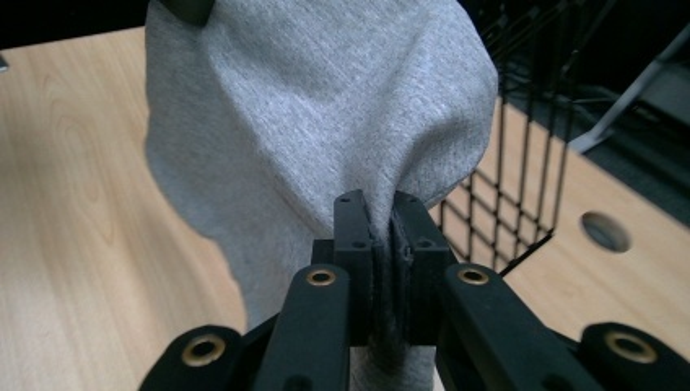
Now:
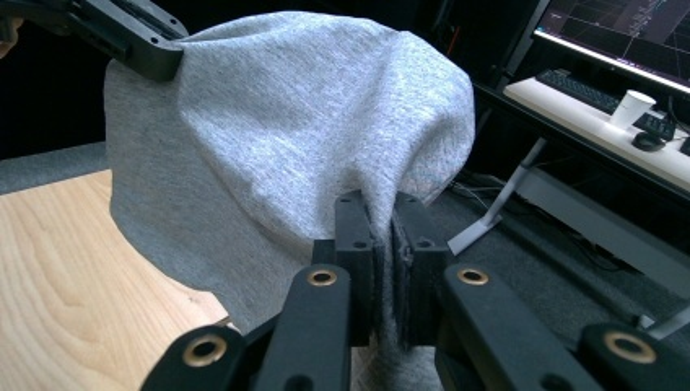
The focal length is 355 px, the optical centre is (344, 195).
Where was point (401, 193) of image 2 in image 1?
moved
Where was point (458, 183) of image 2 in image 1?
[559, 95]
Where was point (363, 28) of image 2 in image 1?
out of view
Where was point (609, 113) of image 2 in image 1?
out of view
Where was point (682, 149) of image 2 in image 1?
out of view
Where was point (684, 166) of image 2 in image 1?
out of view
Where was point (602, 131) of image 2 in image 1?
out of view
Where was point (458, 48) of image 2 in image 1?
out of view
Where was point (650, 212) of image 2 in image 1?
out of view
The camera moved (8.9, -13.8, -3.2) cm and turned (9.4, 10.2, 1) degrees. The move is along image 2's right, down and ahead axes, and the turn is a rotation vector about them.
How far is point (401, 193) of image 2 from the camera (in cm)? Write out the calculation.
Match in image 1: it moved, so can't triangulate
Estimated depth: about 12.0 cm
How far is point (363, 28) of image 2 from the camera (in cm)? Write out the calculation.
Match in image 1: out of view, so can't triangulate
Estimated depth: about 16.6 cm
